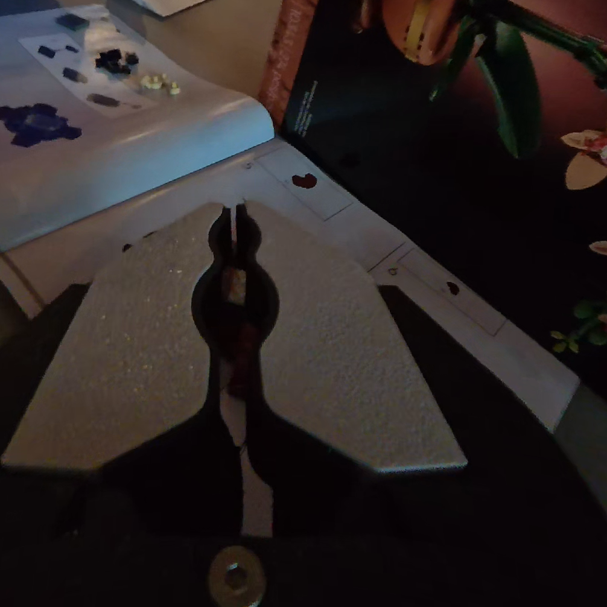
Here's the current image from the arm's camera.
Prompt: For point column 359, row 454 and point column 566, row 226, whose distance to the camera is larger?
1. point column 359, row 454
2. point column 566, row 226
Response: 2.

Prompt: Compare the depth of point column 120, row 163 and point column 23, row 367; which is closer to the camera?
1. point column 120, row 163
2. point column 23, row 367
Response: 2.

Prompt: What is the depth value of point column 81, row 161?
1. 21.4 cm
2. 40.8 cm
Response: 1.

Prompt: Estimate depth: point column 404, row 148.
1. 23.8 cm
2. 35.8 cm
Response: 1.

Prompt: How far back from the lens is point column 565, row 266?
1. 10.6 cm
2. 5.2 cm
3. 21.7 cm
4. 44.5 cm
Response: 3.

Prompt: what is distance between point column 565, row 266 and point column 566, row 226
Response: 1.8 cm.

